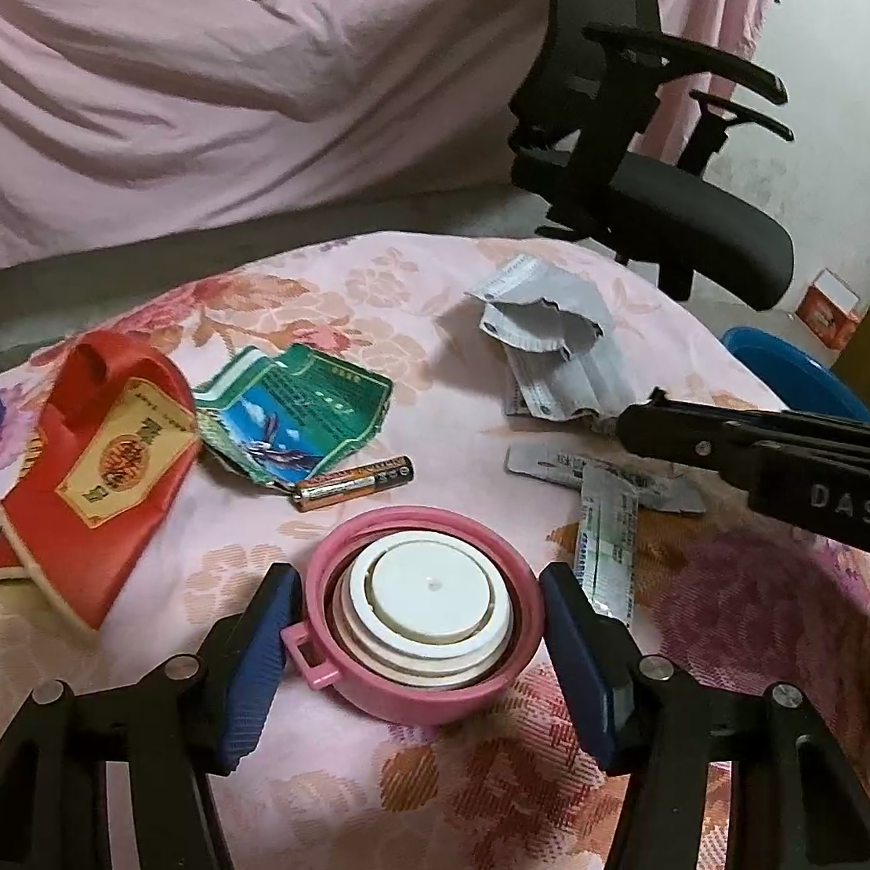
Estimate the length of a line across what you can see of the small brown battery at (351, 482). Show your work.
Actual span ≈ 4.3 cm
Edge pixels: (290, 499), (413, 466)
Apparent span = √((413 − 290)² + (499 − 466)²) = 127 px
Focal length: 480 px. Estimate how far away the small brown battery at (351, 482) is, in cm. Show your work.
Distance from the camera = focal length × actual span / apparent span = 480 × 4.3 / 127 = 16.3 cm
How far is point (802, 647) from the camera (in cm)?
12.1
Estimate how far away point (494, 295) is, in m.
0.219
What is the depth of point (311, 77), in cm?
66.8
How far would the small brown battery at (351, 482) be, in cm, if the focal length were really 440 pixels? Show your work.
Distance from the camera = focal length × actual span / apparent span = 440 × 4.3 / 127 = 14.9 cm
